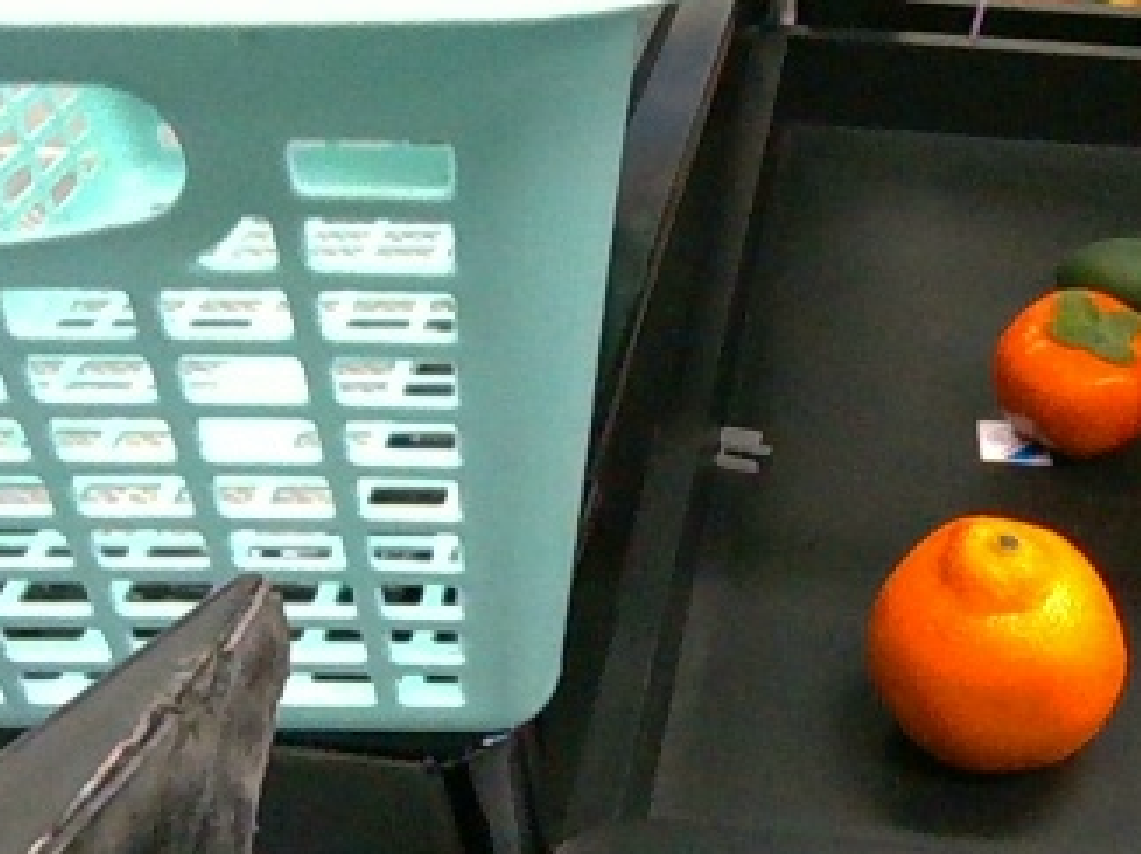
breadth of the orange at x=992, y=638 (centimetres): 9.3
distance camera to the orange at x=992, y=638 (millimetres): 495
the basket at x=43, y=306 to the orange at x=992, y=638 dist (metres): 0.349
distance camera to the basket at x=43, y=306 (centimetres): 24.7
